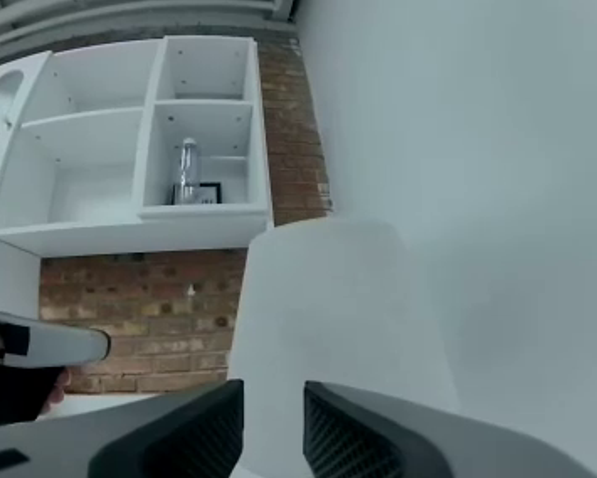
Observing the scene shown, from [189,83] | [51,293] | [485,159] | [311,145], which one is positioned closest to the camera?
[485,159]

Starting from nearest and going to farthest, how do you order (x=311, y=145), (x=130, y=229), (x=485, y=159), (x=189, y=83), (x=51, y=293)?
1. (x=485, y=159)
2. (x=130, y=229)
3. (x=51, y=293)
4. (x=189, y=83)
5. (x=311, y=145)

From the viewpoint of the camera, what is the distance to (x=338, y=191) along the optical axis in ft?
2.976

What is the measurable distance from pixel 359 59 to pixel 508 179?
2.027 ft

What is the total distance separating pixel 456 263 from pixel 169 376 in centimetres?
80.4

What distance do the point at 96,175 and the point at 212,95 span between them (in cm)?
50.9

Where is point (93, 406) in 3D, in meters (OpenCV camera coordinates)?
(-0.571, 0.459, 0.493)

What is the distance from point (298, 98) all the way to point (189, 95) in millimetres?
473

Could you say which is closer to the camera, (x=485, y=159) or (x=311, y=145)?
(x=485, y=159)

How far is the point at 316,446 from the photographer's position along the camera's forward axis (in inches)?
3.50

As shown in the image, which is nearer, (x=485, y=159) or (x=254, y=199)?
(x=485, y=159)

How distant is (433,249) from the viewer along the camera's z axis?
0.509 meters

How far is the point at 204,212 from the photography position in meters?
0.508

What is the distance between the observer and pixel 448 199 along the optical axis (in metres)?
0.472

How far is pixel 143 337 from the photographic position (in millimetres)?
653

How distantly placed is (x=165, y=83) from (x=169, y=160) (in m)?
0.238

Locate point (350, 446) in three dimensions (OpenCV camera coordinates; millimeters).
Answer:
(19, 71, 71)

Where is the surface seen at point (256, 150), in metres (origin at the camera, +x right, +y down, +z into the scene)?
(-0.100, -0.216, 0.603)

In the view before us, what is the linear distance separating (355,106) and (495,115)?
48.5cm

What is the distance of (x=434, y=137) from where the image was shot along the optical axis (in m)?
0.494

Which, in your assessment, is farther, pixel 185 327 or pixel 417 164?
pixel 185 327

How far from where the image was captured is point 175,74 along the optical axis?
2.474 ft

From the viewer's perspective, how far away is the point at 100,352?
0.496 feet
